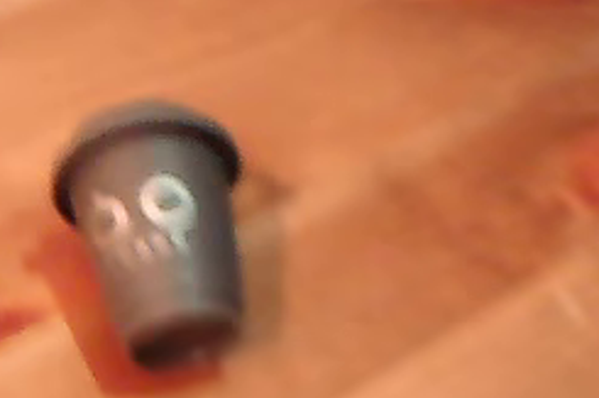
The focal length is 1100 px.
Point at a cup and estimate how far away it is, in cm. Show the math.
Position in the image: (145, 174)
Edges: (147, 101), (147, 367)
Size in the image = 367 - 101 = 266 px
True size ~ 4.8 cm
Distance from the camera = focal length * true size / size in the image = 1100 * 4.8 / 266 = 19.8 cm
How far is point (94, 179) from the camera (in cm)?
19.8
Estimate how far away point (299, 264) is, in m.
0.223
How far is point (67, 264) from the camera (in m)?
0.219
